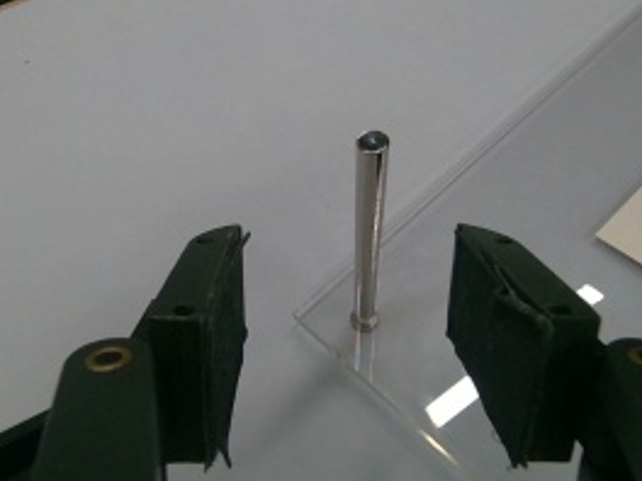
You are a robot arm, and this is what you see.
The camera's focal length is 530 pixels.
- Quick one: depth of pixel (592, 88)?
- 0.207 m
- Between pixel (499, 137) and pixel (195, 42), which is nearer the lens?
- pixel (499, 137)
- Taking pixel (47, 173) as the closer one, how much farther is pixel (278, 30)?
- 0.048 m
